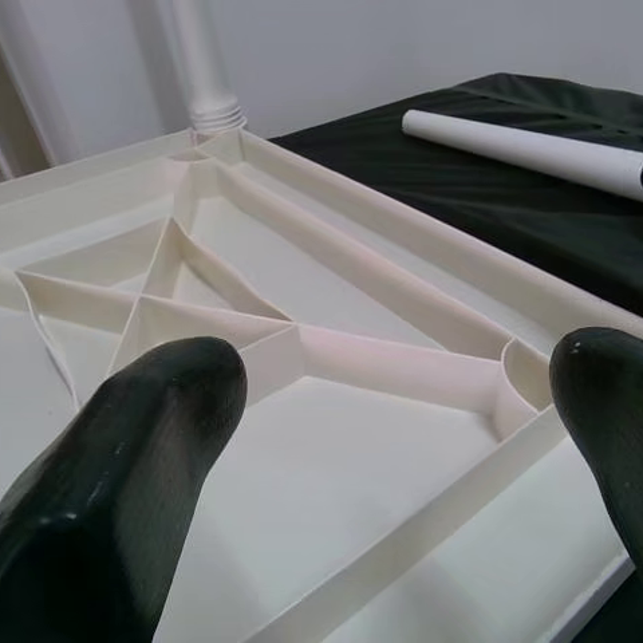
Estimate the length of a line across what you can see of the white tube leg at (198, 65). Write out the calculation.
Physical size ≈ 3.6 cm
Edge pixels: (184, 71), (222, 58)
Size in the image = √((222 − 184)² + (71 − 58)²) = 40 px
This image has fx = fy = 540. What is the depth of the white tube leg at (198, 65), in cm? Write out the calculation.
Distance = focal length × physical size ÷ size in the image = 540 × 3.6 ÷ 40 = 48.6 cm
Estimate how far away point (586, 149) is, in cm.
41.3
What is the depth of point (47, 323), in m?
0.316
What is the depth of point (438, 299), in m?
0.280
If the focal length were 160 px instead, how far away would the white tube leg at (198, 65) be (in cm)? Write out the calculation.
Distance = focal length × physical size ÷ size in the image = 160 × 3.6 ÷ 40 = 14.4 cm
